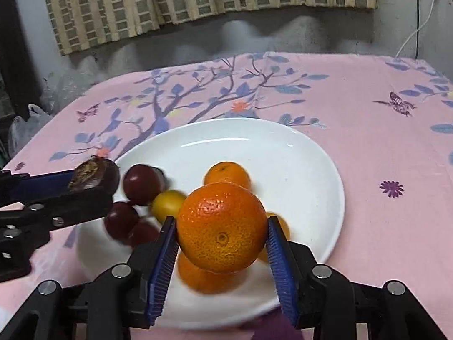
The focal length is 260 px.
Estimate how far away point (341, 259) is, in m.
0.181
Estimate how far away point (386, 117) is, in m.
0.316
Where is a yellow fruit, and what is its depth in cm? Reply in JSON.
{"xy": [166, 204], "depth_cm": 21.9}
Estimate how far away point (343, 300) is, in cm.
6.2
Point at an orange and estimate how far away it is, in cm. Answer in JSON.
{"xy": [222, 221], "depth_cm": 10.3}
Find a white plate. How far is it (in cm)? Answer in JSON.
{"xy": [296, 181], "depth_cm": 25.4}
